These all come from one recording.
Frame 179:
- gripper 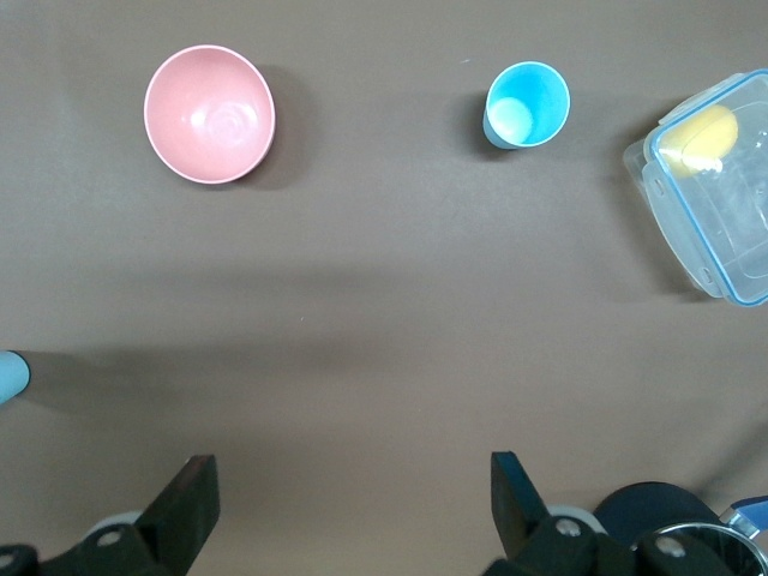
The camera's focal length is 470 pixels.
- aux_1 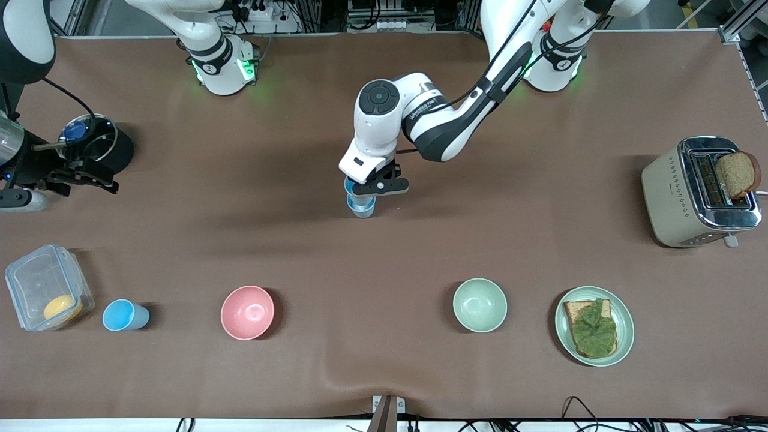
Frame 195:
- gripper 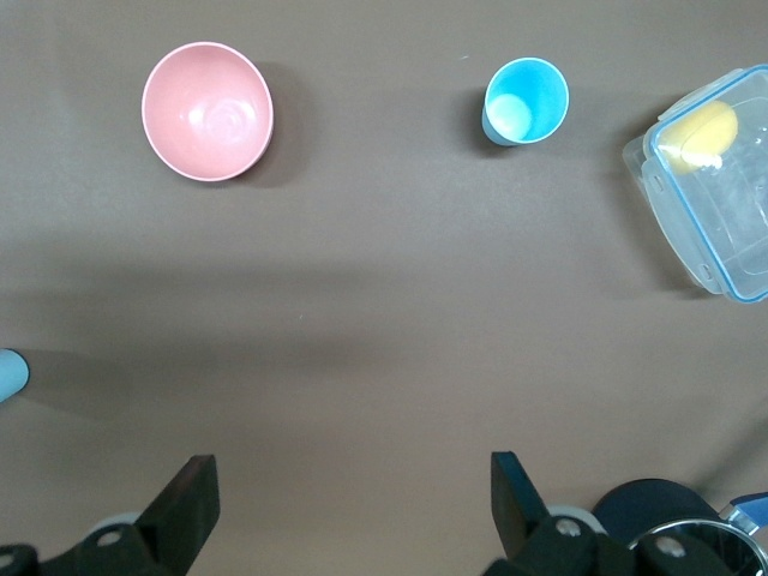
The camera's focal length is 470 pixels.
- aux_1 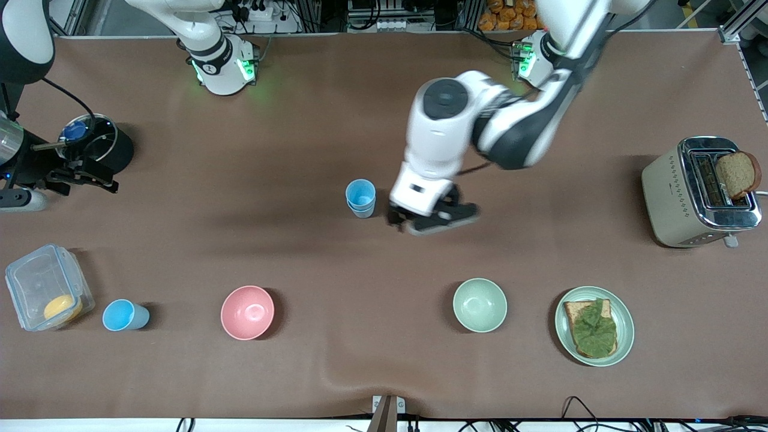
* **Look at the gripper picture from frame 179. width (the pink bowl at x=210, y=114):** 13.3 centimeters.
